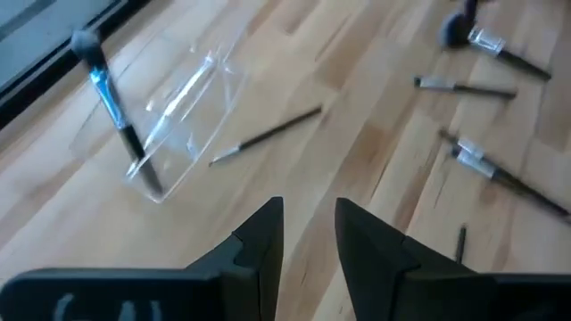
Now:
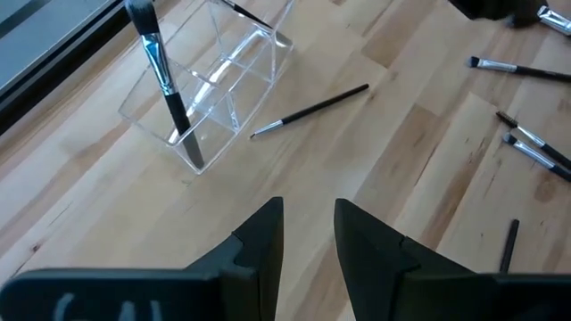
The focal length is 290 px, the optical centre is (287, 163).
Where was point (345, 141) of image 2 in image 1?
[302, 162]
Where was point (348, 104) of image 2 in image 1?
[303, 126]
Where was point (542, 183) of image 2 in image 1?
[484, 191]
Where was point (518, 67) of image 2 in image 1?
[456, 85]
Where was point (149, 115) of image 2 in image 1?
[103, 151]
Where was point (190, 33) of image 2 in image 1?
[146, 64]
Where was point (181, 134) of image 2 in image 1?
[137, 164]
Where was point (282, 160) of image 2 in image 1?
[241, 185]
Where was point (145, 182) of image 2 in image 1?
[103, 216]
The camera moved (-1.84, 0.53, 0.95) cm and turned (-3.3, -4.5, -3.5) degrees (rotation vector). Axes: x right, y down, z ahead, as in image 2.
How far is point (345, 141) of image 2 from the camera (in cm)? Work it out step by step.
Match in image 1: (302, 162)
Lens distortion: small
Without the rotation = (302, 162) rotated by (3.3, 4.5, 3.5) degrees = (326, 147)
Shift in x = 326 − 345 = -19 px
Pixels from centre = 326 − 287 = 39 px
Depth = (focal length × move right − pixels from centre × move ahead) ÷ shift = (290 × (-1.84) − 39 × 0.95) ÷ (-19) = (-533.6 − 37.05) ÷ (-19) = -570.65 ÷ (-19) = 30.0 cm
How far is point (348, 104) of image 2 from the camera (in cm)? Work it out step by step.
Match in image 1: (303, 126)
Lens distortion: small
Without the rotation = (303, 126) rotated by (3.3, 4.5, 3.5) degrees = (329, 110)
Shift in x = 329 − 348 = -19 px
Pixels from centre = 329 − 287 = 42 px
Depth = (focal length × move right − pixels from centre × move ahead) ÷ shift = (290 × (-1.84) − 42 × 0.95) ÷ (-19) = (-533.6 − 39.9) ÷ (-19) = -573.5 ÷ (-19) = 30.2 cm
